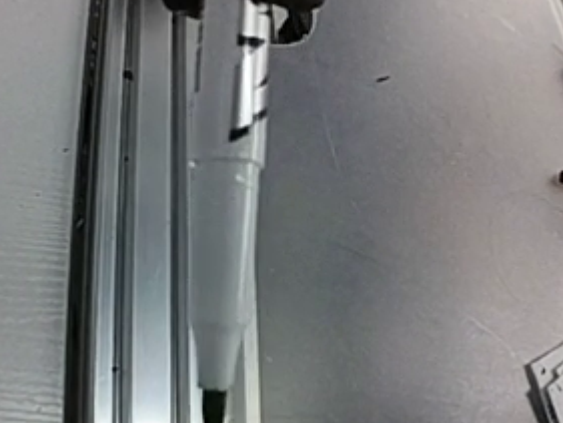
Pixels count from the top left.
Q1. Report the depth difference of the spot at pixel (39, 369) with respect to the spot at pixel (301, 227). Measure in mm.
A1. -104 mm

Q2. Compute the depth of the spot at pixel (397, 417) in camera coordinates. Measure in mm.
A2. 384 mm

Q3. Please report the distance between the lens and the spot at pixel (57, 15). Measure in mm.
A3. 387 mm

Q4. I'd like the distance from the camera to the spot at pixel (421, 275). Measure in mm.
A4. 441 mm

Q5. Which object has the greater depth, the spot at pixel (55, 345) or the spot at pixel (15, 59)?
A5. the spot at pixel (15, 59)

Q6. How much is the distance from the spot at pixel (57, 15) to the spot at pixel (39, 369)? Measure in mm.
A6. 215 mm

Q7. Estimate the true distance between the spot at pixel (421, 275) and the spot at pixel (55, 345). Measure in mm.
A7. 241 mm

